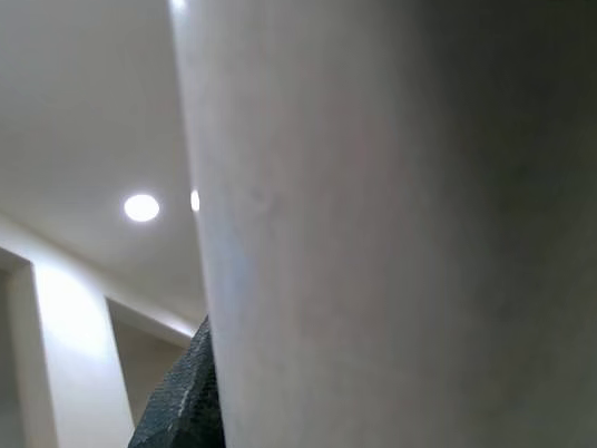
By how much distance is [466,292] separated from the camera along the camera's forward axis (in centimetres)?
5.0

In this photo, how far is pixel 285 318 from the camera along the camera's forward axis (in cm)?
5.7

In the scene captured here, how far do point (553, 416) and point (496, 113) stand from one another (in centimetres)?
3.9

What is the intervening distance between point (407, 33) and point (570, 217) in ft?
0.089

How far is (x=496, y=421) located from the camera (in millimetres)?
55

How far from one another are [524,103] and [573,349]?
3.1 centimetres

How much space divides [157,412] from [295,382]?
0.076ft

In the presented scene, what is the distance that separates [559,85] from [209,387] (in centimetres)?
5.9

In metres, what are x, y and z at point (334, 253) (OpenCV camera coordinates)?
(0.004, 0.003, 0.053)

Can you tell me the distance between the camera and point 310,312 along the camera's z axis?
0.181 ft

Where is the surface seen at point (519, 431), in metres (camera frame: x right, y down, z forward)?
(0.028, 0.026, 0.056)

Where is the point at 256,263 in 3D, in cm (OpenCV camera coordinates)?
(-0.5, 0.5, 5.9)

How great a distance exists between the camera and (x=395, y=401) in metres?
0.054

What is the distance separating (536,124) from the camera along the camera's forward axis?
0.047 metres

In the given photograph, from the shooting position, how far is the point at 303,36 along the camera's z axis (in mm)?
52

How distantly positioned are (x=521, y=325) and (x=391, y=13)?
1.48 inches

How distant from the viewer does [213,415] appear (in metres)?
0.065

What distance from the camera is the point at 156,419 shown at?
0.065 metres
